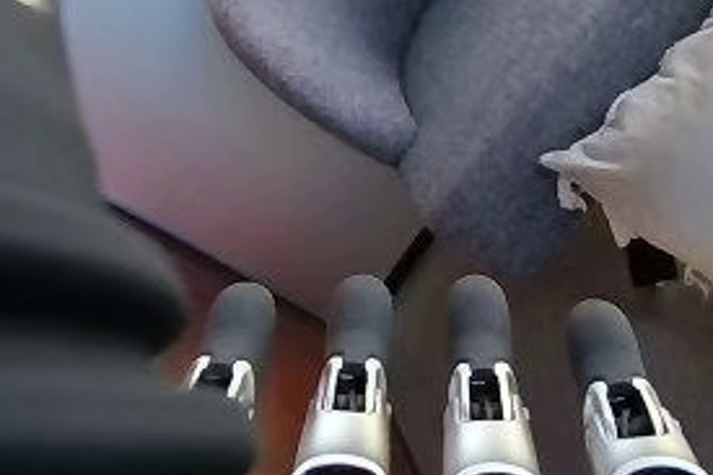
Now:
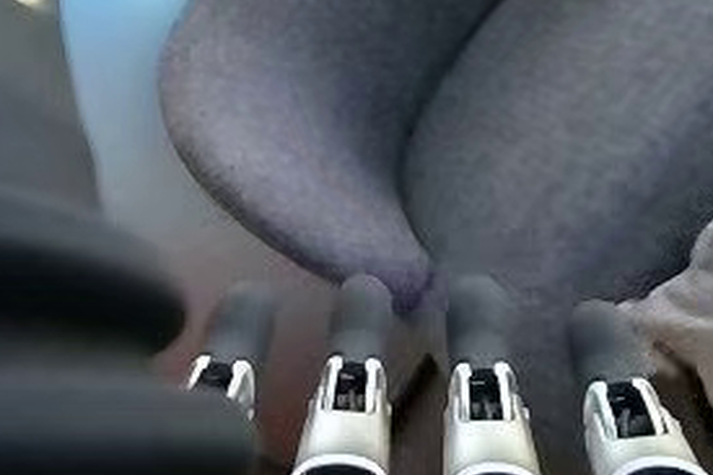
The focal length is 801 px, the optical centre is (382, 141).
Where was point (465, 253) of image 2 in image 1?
[442, 117]
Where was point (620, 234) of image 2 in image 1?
[552, 100]
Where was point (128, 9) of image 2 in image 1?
out of view
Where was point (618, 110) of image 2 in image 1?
[565, 3]
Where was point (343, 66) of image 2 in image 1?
out of view
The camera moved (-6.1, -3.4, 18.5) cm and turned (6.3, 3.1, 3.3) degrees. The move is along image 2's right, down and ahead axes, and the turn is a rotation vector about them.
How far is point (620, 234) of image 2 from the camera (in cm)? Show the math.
In image 1: (552, 100)
Lens distortion: small
Corrected for the turn = (552, 100) rotated by (-6.3, -3.1, -3.3) degrees = (507, 180)
Shift in x = 507 − 620 = -113 px
Pixels from centre = 507 − 382 = 125 px
Depth = (focal length × move right − pixels from centre × move ahead) ÷ shift = (801 × (-6.1) − 125 × 18.5) ÷ (-113) = (-4886.1 − 2312.5) ÷ (-113) = -7198.6 ÷ (-113) = 63.7 cm
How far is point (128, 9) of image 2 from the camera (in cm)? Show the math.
In image 1: out of view, so can't triangulate
Depth ≈ 121.2 cm
